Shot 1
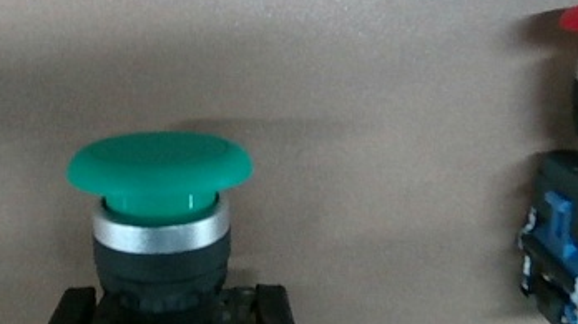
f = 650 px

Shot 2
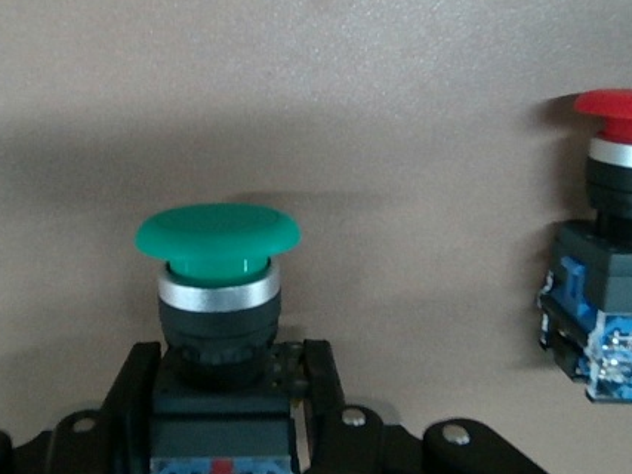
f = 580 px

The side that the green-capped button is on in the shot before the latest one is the left.
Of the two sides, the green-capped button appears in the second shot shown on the left.
